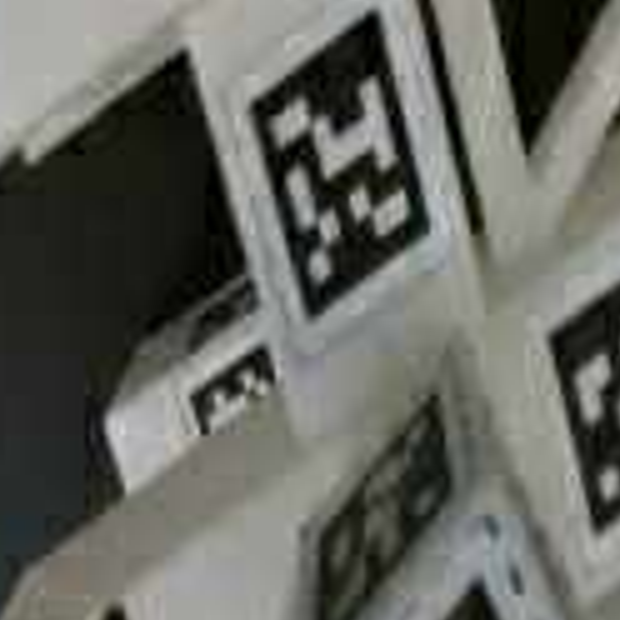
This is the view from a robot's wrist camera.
Q: Which is closest to the camera between point (517, 177) and point (27, 527)?
(A) point (517, 177)
(B) point (27, 527)
A: (A)
Q: How much distance lies between point (517, 177) and point (27, 527), point to point?
(A) 8.8cm
(B) 17.0cm
A: (B)
Q: Point (477, 432) closer than point (22, 287)?
(A) Yes
(B) No
A: (A)
Q: Estimate the real-world distance between point (362, 132) and point (22, 287).
(A) 14.4cm
(B) 6.7cm
A: (A)
Q: Depth of point (17, 317) from the viewer?
(A) 128.9cm
(B) 72.5cm
(C) 22.9cm
(D) 40.7cm
A: (C)
Q: I need to know which is nearer the camera, point (362, 132) or point (182, 467).
(A) point (182, 467)
(B) point (362, 132)
A: (B)
